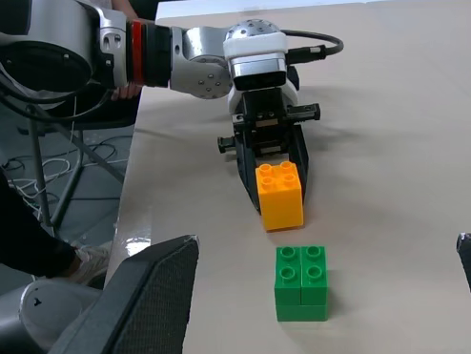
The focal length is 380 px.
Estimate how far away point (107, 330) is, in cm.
5.8
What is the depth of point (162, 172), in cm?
35.5
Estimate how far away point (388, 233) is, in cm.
29.1
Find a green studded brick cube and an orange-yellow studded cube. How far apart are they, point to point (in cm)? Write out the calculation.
Green studded brick cube: pixel (288, 283), depth ≈ 21.4 cm
Orange-yellow studded cube: pixel (279, 186), depth ≈ 27.0 cm
Gap across the image ≈ 5.9 cm
Depth gap = 27.0 − 21.4 = 5.6 cm
Total distance = √(gap across the image² + depth gap²) = √(5.9² + 5.6²) = 8.1 cm
